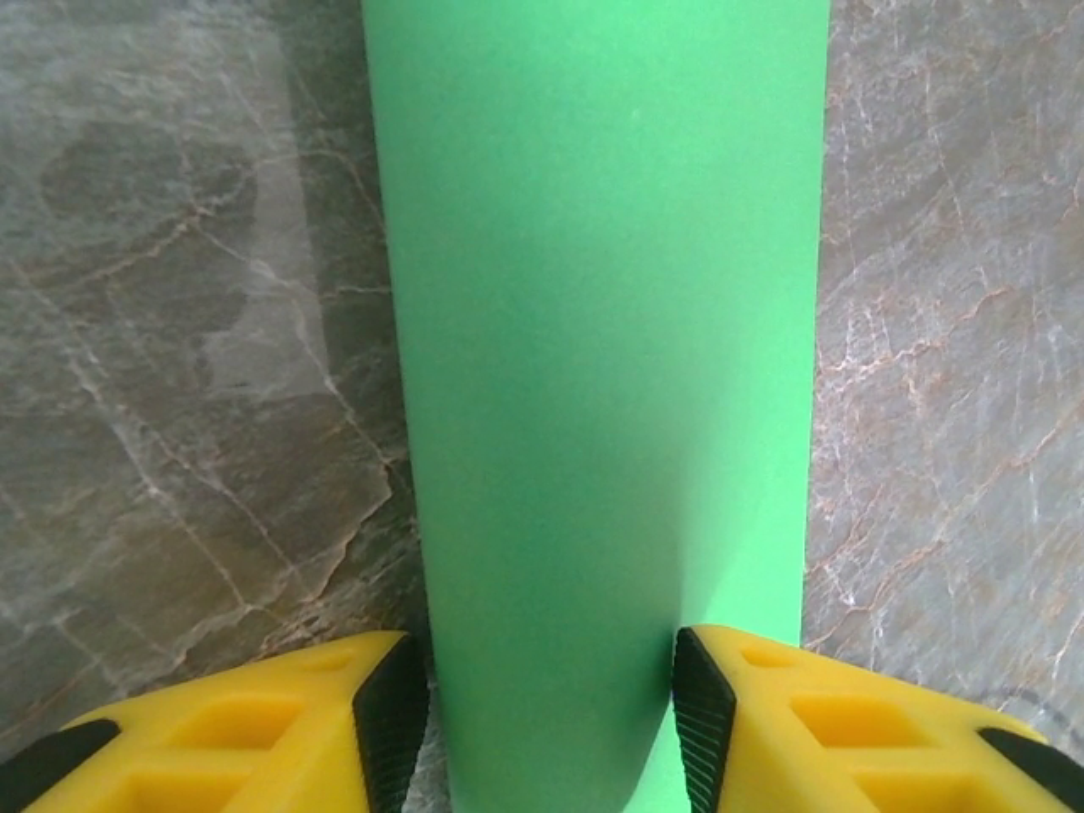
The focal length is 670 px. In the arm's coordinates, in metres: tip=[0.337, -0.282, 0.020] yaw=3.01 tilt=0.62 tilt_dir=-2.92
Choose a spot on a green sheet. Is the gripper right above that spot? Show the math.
Green sheet: at (600, 168)
Going straight down, the gripper lands at: (542, 654)
Offset right in the image ~ 0.000 m
Offset up in the image ~ 0.063 m
Image right, in the arm's axes = (cos(yaw), sin(yaw)) = (cos(3.01), sin(3.01)) = (-0.991, 0.131)
Image up, in the arm's axes = (-sin(yaw), cos(yaw)) = (-0.131, -0.991)
Move = offset right * image right + offset up * image up = 0.000 * (-0.991, 0.131) + 0.063 * (-0.131, -0.991) = (-0.008, -0.062) m
Target = tip + move = (0.337, -0.282) + (-0.008, -0.062) = (0.329, -0.344) m
Length of the move = sqrt((-0.008)**2 + (-0.062)**2) = 0.063 m
Lined up (within 0.02 m)? 0.063 >= 0.02, so no
